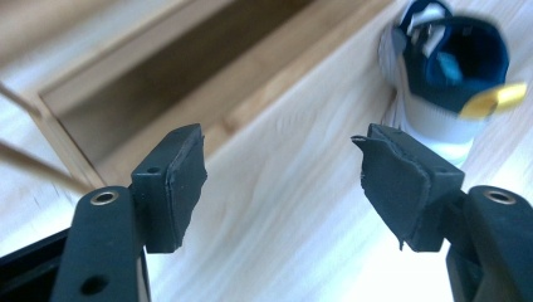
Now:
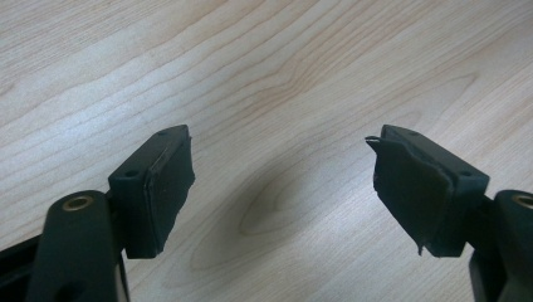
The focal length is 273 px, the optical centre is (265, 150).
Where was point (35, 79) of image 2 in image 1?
out of view
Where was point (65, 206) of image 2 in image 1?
on the gripper
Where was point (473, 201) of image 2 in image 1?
on the gripper
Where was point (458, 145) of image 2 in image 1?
out of view
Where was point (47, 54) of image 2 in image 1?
out of view
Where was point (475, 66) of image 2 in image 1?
[360, 258]
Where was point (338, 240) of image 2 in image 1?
out of view
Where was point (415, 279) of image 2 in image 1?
out of view
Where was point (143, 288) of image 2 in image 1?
out of view
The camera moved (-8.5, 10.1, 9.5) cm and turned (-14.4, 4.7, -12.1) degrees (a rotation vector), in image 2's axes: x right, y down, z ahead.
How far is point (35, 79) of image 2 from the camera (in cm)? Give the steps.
Same point in image 1: out of view, so can't triangulate
Depth by eye ~ 14.0 cm
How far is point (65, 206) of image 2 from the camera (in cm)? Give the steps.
Same point in image 1: it moves with the camera, so can't triangulate
Depth by eye ~ 6.9 cm
